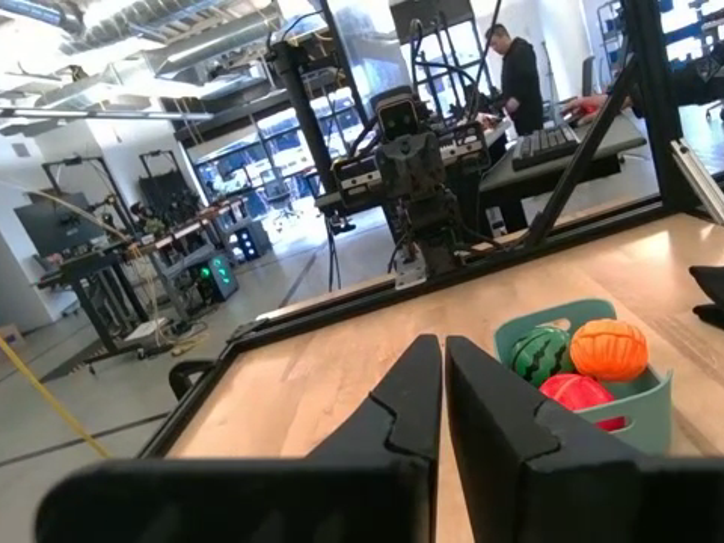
Operator: Say the depth of the point at (154, 317). In m, please. Number only.
Robot: 4.18
Operator: Estimate how far from the lens the point at (3, 300) is. In m, please. Number only.
Robot: 5.32
Operator: What distance is the point at (566, 26) from the camera at? In m, please. Number only.
Robot: 4.10
